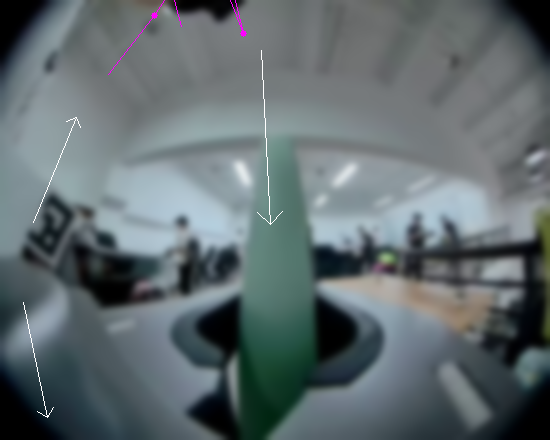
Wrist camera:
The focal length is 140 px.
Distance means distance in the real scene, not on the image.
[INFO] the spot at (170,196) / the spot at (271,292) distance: 3.51 metres
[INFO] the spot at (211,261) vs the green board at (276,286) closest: The green board at (276,286)
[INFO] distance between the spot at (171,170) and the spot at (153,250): 1.76 metres
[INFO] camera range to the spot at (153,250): 2.25 metres
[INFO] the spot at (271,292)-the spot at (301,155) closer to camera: The spot at (271,292)
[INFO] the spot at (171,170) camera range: 2.62 metres
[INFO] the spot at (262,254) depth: 0.08 metres
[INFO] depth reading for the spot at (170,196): 2.64 metres
